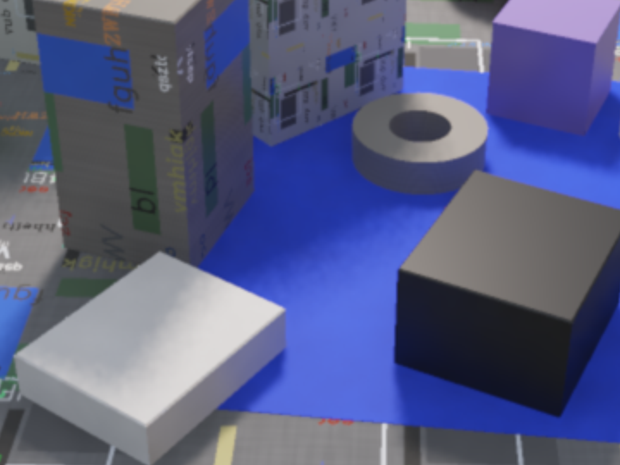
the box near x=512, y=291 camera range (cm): 50.7
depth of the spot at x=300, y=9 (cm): 65.4
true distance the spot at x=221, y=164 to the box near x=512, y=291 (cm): 16.1
